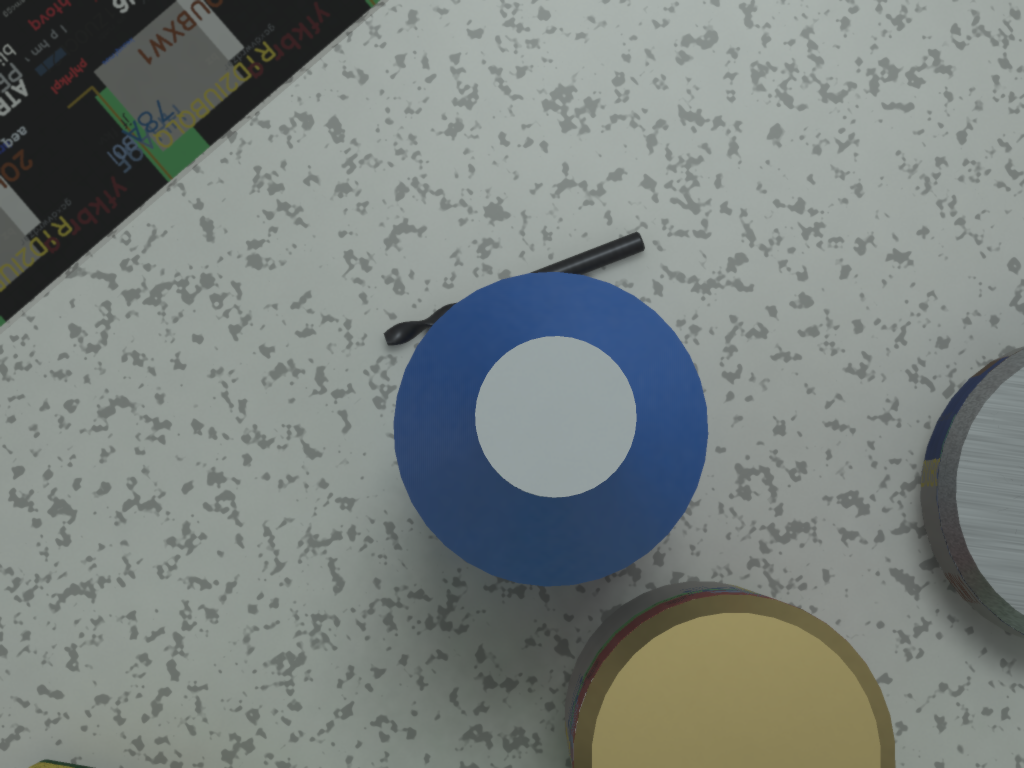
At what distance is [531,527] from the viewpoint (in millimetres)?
478

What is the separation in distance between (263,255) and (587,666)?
0.154 metres

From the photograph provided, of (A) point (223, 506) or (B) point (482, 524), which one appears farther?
(A) point (223, 506)

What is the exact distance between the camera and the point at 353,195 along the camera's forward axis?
25.87 inches

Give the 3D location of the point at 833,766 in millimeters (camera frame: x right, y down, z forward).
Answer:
(73, 87, 539)

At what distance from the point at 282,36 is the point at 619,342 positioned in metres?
1.155

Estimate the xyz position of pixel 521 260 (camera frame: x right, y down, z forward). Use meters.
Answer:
(0.003, -0.034, 0.656)

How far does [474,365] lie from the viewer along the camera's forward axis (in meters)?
0.476

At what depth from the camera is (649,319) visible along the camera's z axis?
0.500 m

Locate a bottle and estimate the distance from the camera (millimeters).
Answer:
[550,429], 439 millimeters

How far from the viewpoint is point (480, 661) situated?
65.0cm

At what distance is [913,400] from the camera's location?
0.654 meters

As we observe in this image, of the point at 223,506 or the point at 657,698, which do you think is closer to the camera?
the point at 657,698

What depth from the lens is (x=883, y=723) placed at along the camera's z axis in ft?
1.776

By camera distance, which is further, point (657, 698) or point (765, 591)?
point (765, 591)

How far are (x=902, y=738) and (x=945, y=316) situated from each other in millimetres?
117

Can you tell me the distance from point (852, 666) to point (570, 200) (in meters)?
0.175

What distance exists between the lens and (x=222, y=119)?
159.6 cm
